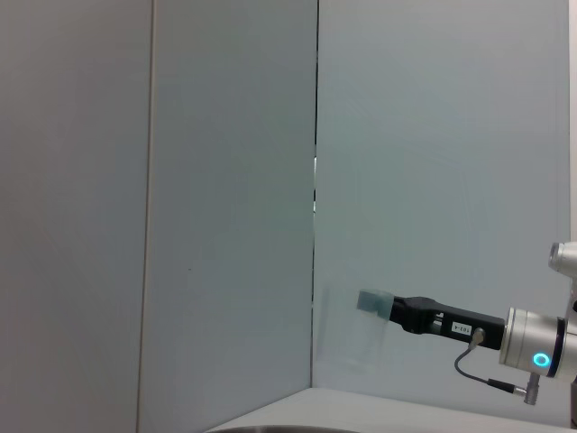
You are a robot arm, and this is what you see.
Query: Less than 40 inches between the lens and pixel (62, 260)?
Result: Yes.
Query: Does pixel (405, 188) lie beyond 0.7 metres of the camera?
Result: Yes.
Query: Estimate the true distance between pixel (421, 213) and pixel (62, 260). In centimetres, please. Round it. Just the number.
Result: 56
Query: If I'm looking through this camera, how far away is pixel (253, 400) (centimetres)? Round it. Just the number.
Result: 80
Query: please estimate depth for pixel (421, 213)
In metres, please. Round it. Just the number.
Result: 0.88
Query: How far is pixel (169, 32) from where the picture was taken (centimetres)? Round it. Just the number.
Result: 66
